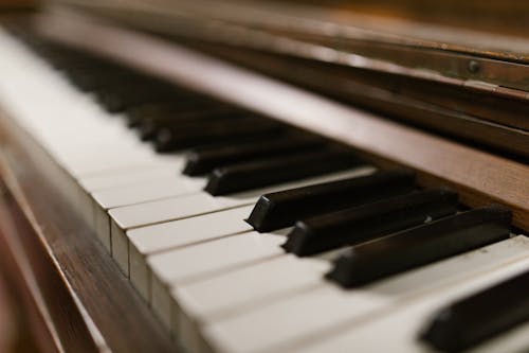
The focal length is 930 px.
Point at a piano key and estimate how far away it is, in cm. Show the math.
Location: (208, 203)
Endpoints: (113, 219), (371, 171)
Apparent size = √((371 - 113)² + (219 - 171)²) = 262 px
Actual size ≈ 13.3 cm
Depth = focal length × actual size / apparent size = 930 × 13.3 / 262 = 47.2 cm
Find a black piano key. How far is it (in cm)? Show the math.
Location: (420, 246)
Endpoints: (327, 276), (509, 216)
Apparent size = √((509 - 327)² + (276 - 216)²) = 192 px
Actual size ≈ 8.4 cm
Depth = focal length × actual size / apparent size = 930 × 8.4 / 192 = 40.7 cm
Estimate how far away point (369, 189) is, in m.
0.484
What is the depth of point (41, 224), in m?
0.535
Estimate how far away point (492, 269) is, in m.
0.409
